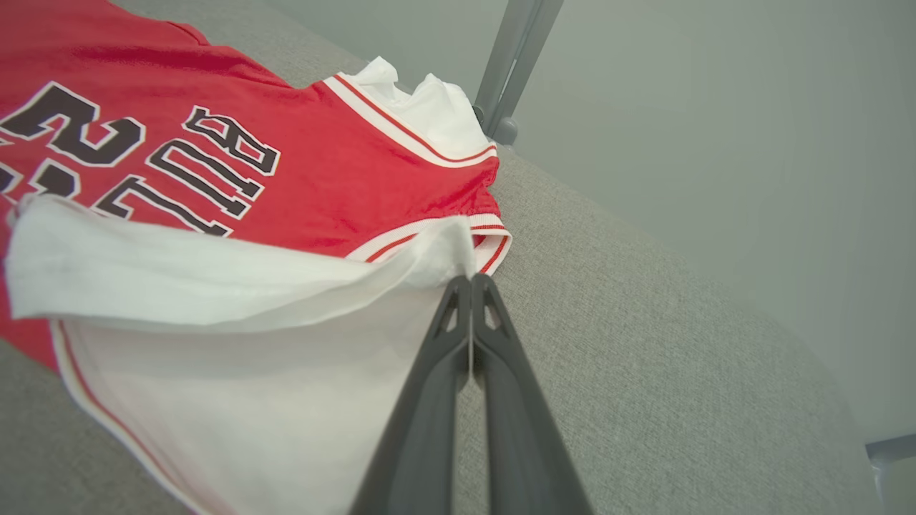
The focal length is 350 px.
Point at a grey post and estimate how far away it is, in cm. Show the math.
Position in the image: (512, 65)
Endpoints: (489, 57), (531, 72)
Size in the image = sqrt((531 - 489)^2 + (72 - 57)^2) = 45 px
Actual size ≈ 7.4 cm
Depth = focal length * actual size / size in the image = 350 * 7.4 / 45 = 57.6 cm
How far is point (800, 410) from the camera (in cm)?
25.6
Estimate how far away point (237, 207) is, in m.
0.19
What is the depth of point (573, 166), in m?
0.64
